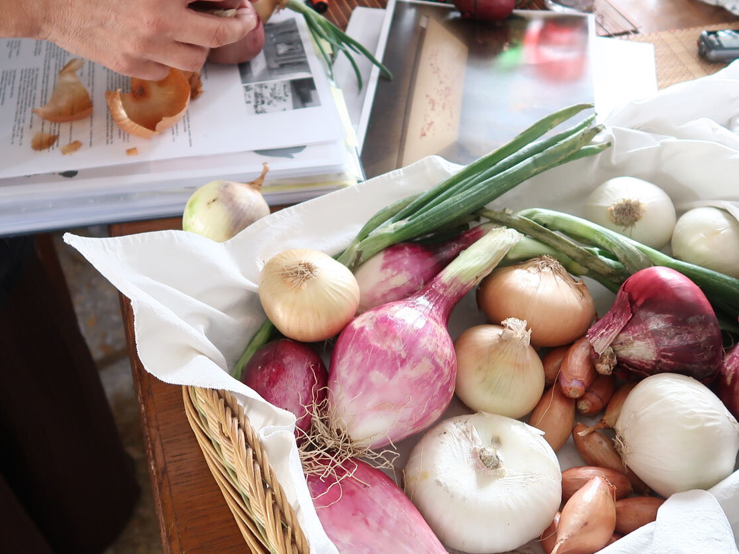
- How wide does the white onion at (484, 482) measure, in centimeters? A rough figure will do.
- My estimate is 7 centimetres.
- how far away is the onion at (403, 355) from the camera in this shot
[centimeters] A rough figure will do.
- I'd estimate 40 centimetres.
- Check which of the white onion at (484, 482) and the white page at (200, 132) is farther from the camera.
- The more distant is the white page.
